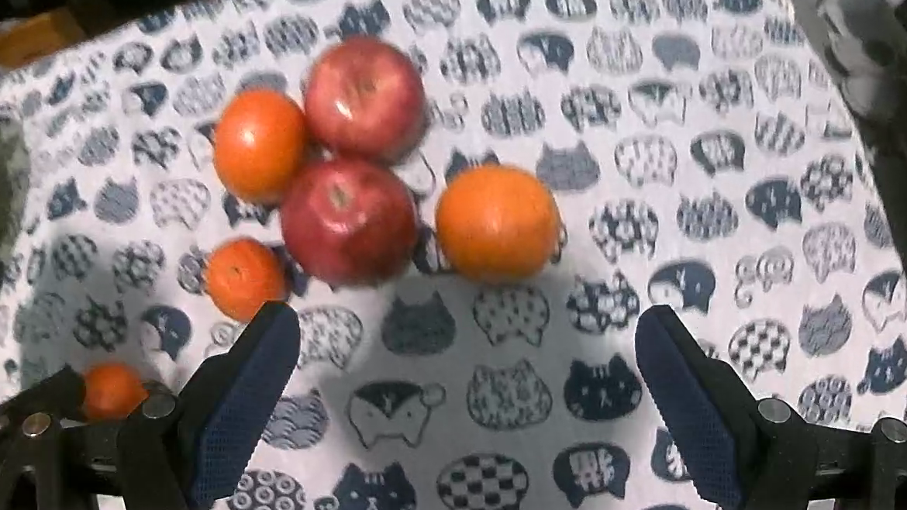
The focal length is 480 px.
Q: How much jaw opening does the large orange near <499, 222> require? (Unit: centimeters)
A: I'd say 6 cm.
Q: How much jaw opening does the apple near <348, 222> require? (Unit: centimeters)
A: I'd say 7 cm.
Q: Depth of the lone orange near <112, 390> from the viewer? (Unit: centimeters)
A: The camera is 18 cm from the lone orange near <112, 390>.
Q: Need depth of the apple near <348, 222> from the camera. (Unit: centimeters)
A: 22 cm from the camera.
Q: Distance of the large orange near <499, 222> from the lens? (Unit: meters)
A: The depth is 0.22 m.
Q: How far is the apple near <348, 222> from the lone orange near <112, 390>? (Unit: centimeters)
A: That's roughly 16 cm.
